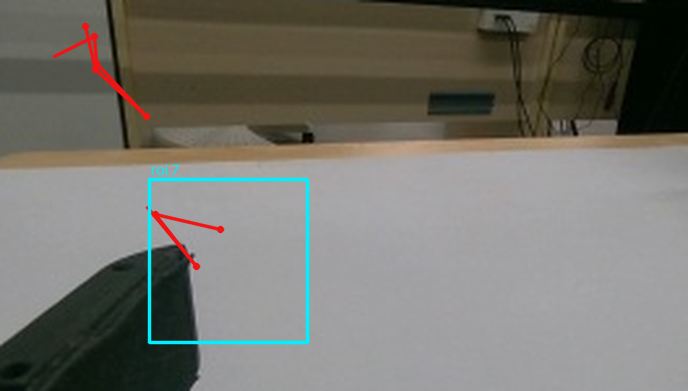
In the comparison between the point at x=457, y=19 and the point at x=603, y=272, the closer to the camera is the point at x=603, y=272.
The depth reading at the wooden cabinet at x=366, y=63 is 1.54 m.
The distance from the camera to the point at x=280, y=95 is 1.52 m.
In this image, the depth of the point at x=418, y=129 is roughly 1.67 m.
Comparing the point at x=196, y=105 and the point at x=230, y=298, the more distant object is the point at x=196, y=105.
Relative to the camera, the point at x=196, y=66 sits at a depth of 1.44 m.
